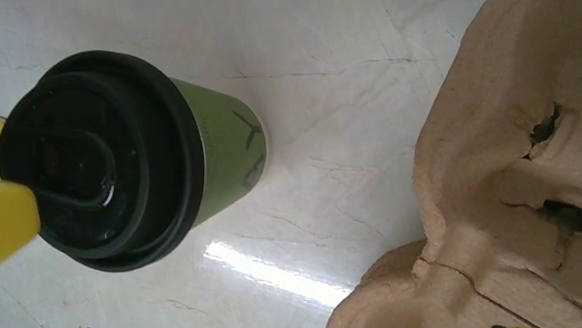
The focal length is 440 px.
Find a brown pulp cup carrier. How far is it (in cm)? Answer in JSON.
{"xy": [529, 167], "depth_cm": 16.2}
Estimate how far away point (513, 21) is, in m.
0.13
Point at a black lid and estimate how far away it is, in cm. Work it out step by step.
Position in the image: (103, 140)
Endpoints: (48, 73), (170, 249)
Apparent size = √((170 − 48)² + (249 − 73)²) = 214 px
Real size ≈ 7.5 cm
Depth = focal length × real size / apparent size = 440 × 7.5 / 214 = 15.4 cm
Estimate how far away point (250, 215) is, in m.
0.28
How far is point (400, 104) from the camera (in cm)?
23.4
